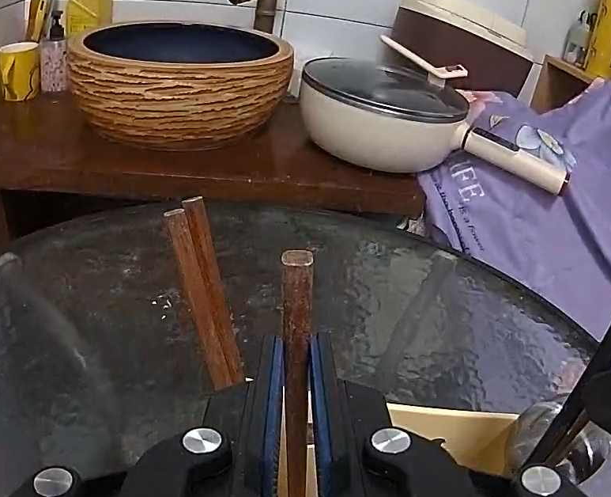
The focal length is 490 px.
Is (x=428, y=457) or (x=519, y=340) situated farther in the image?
(x=519, y=340)

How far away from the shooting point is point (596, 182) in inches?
29.51

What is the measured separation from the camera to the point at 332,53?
40.61 inches

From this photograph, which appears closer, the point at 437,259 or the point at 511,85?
the point at 437,259

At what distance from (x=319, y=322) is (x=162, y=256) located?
183 millimetres

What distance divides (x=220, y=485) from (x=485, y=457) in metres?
0.17

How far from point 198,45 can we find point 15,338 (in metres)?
0.69

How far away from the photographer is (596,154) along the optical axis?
2.690ft

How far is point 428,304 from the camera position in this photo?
0.51 metres

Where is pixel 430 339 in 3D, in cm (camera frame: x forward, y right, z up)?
(46.6, 12.4, -9.0)

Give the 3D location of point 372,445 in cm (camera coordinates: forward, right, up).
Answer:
(7.8, 1.2, -3.4)

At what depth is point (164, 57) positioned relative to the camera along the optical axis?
851 millimetres

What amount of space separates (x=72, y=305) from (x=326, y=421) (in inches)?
15.68

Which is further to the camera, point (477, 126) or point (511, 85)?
point (511, 85)

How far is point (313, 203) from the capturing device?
0.70 m

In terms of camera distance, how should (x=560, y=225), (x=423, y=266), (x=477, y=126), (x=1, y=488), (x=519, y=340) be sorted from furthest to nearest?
(x=477, y=126) > (x=560, y=225) > (x=423, y=266) > (x=519, y=340) > (x=1, y=488)

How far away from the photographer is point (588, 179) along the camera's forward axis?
2.425 feet

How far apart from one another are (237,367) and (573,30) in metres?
1.27

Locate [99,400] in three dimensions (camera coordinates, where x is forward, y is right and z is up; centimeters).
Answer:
(34.2, -16.0, -12.0)

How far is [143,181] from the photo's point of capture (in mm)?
640

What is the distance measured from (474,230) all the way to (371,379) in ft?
1.33

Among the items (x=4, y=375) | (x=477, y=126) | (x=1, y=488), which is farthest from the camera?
(x=477, y=126)

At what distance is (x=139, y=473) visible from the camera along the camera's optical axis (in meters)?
0.07
